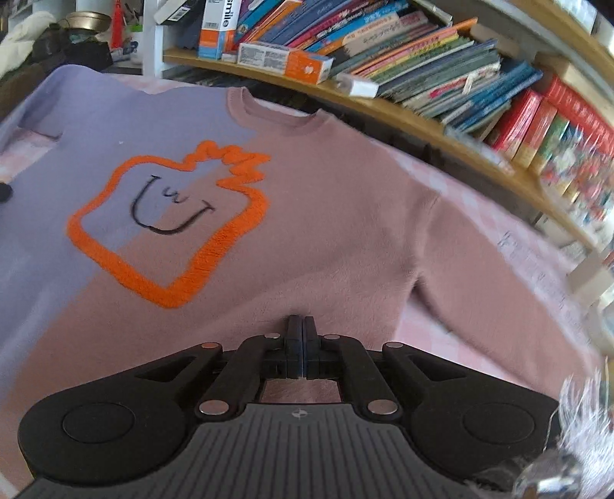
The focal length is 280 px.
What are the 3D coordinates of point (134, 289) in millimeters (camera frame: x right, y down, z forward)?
(-98, 20, 152)

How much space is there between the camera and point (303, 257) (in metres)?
0.194

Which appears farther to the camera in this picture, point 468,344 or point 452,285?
point 452,285

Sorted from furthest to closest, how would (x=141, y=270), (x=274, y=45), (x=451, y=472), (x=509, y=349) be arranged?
(x=274, y=45), (x=509, y=349), (x=141, y=270), (x=451, y=472)

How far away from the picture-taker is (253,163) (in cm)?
25.2

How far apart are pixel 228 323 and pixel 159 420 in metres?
0.107

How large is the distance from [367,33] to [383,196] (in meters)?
0.304

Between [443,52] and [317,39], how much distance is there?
0.201 meters

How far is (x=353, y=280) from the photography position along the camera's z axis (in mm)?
186

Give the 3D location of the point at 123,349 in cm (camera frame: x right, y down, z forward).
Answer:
(-9.3, 5.1, 12.9)

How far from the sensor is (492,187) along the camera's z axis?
457 mm

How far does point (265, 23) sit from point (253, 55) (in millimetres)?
80

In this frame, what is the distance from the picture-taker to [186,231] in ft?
0.624

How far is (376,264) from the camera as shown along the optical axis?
0.655 feet

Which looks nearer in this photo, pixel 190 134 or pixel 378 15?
pixel 190 134

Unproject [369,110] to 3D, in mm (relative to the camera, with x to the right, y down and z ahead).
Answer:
(104, -209, 367)

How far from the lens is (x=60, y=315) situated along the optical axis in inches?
4.96

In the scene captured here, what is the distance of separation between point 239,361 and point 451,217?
0.263 metres

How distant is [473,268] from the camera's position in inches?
8.93

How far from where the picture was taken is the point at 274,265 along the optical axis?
18.6cm

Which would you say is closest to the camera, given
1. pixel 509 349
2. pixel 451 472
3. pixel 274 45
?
pixel 451 472

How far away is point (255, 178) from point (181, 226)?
3.16 inches

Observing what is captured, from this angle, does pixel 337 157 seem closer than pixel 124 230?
No
